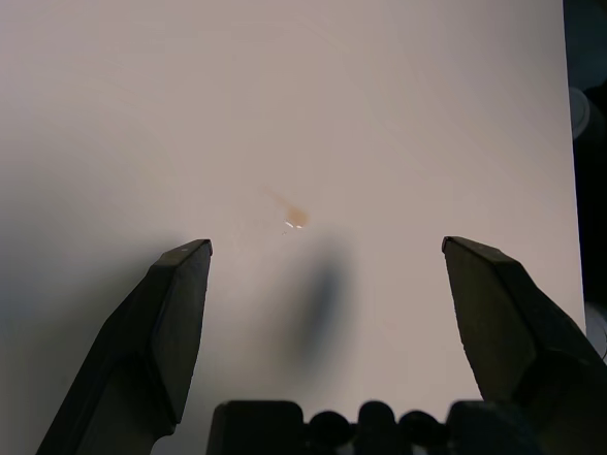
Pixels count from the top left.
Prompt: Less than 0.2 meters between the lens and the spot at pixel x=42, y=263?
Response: yes

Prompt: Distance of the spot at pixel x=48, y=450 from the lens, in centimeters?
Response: 6.0

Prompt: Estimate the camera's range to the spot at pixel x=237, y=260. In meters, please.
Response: 0.152

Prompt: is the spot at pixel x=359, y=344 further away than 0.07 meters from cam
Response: yes

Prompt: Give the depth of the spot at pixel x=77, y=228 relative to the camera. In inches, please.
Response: 5.3

